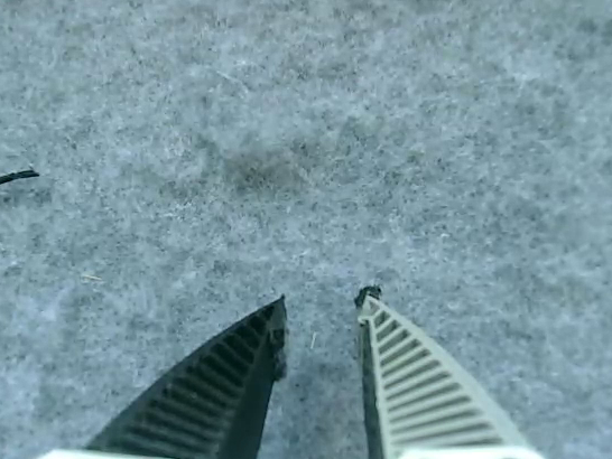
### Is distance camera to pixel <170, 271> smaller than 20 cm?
yes

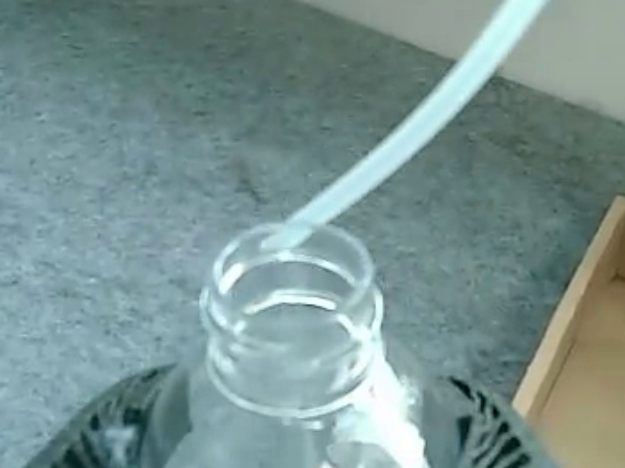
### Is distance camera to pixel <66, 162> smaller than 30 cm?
no

